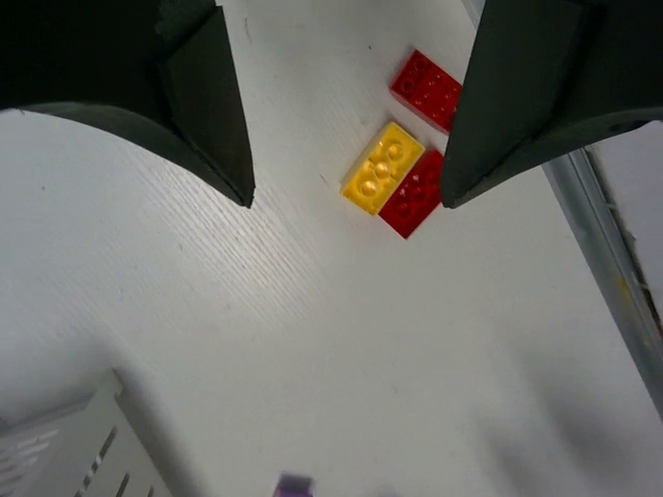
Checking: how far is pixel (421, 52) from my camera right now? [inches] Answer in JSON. {"result_in": 11.7}
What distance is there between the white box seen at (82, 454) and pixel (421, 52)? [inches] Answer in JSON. {"result_in": 14.2}
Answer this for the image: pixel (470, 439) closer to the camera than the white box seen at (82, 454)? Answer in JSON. {"result": false}
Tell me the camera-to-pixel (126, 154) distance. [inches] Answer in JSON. {"result_in": 11.3}
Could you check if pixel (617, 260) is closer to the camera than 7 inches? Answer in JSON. {"result": false}
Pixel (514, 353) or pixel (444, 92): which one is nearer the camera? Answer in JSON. {"result": "pixel (444, 92)"}
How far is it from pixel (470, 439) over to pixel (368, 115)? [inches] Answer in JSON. {"result_in": 12.8}
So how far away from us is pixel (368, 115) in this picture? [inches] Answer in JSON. {"result_in": 12.0}
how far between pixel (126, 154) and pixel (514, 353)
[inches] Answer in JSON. {"result_in": 14.6}
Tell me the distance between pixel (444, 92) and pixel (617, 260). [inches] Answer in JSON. {"result_in": 9.3}
